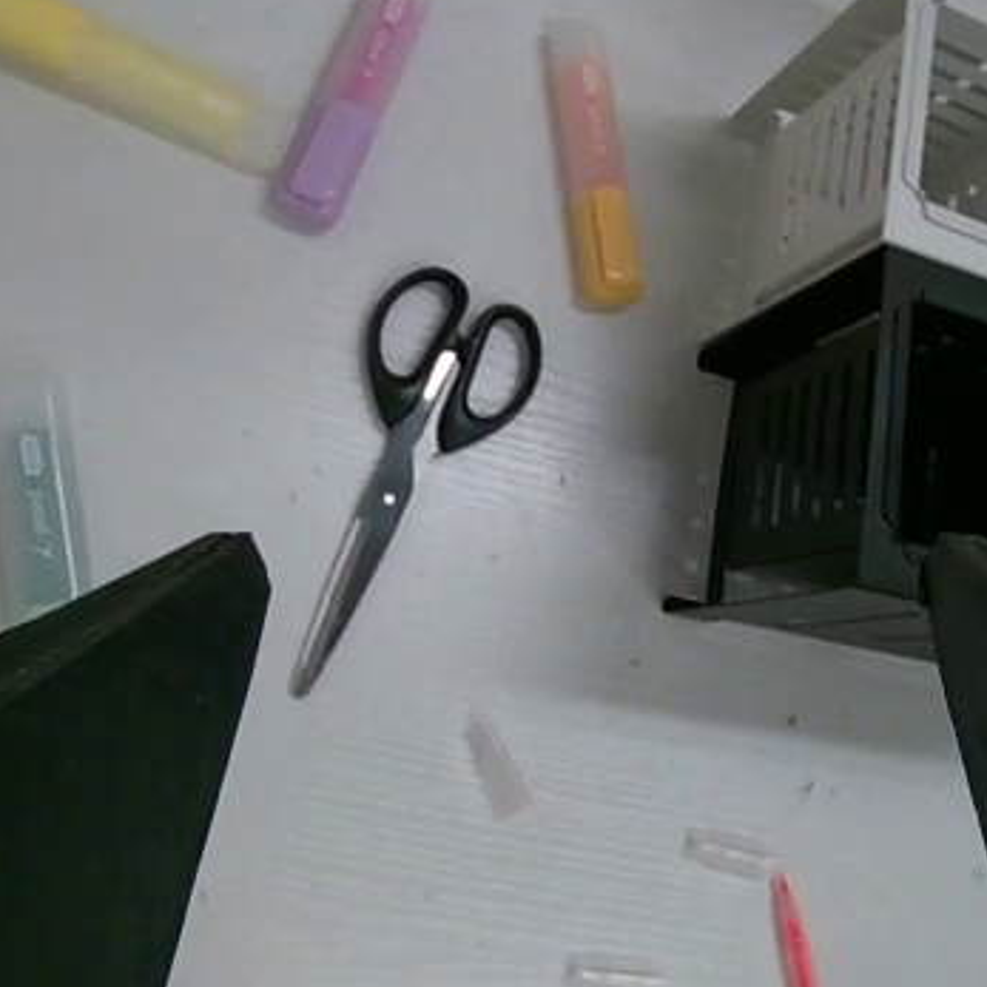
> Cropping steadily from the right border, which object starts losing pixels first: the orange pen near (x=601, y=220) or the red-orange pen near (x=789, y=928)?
The red-orange pen.
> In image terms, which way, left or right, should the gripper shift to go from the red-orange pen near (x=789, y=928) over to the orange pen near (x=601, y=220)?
Left.
